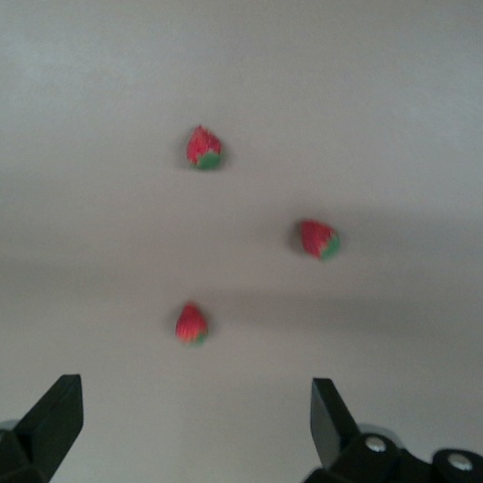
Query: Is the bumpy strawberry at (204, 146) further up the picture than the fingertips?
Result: yes
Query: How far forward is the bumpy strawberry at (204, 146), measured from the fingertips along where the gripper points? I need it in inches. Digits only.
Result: 6.7
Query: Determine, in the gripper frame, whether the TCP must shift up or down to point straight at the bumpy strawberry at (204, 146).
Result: up
